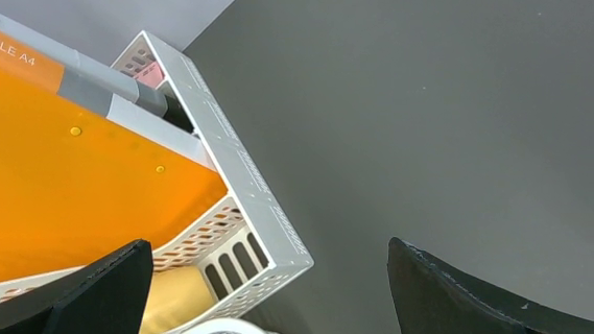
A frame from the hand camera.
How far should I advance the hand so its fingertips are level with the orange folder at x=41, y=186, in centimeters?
14 centimeters from the fingertips.
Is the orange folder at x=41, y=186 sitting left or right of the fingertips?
The orange folder at x=41, y=186? left.
